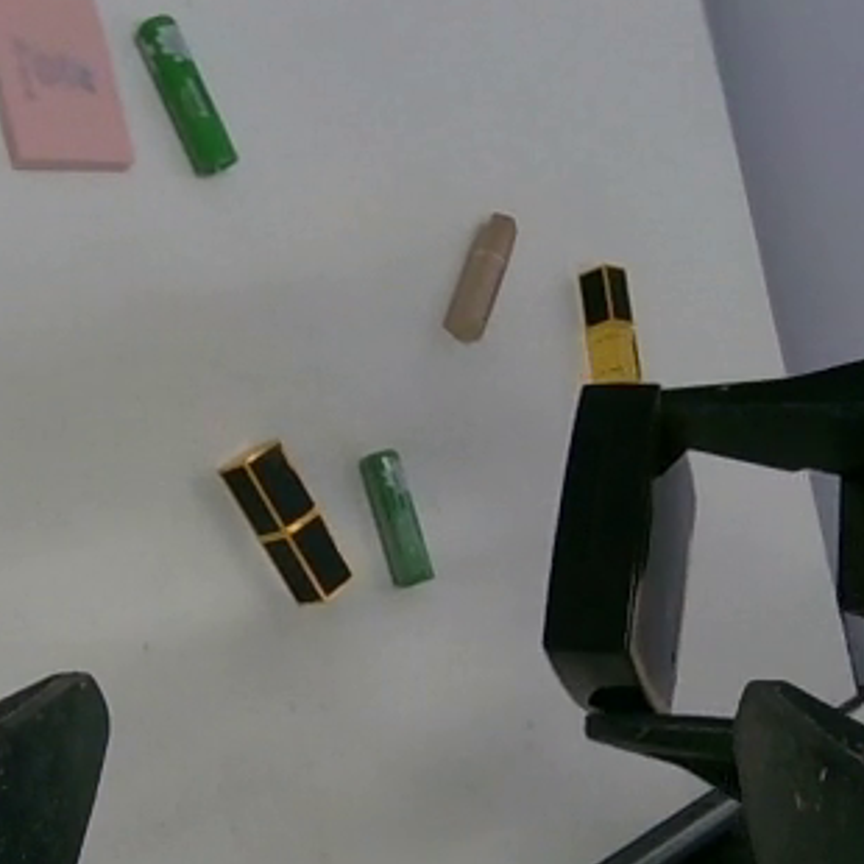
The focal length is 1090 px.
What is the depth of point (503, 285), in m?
0.633
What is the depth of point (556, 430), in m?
0.649
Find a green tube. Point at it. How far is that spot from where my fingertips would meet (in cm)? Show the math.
Where the fingertips would meet: at (419, 693), depth ≈ 14.9 cm
Green tube: at (196, 118), depth ≈ 48.3 cm
Forward = object depth − fingertip depth = 48.3 − 14.9 = 33.4 cm
Right of the fingertips ≈ -11.2 cm
Down from the fingertips ≈ -21.8 cm
Total distance = √(forward² + right² + down²) = √(33.4² + (-11.2)² + (-21.8)²) = 41.4 cm
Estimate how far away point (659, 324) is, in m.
0.738
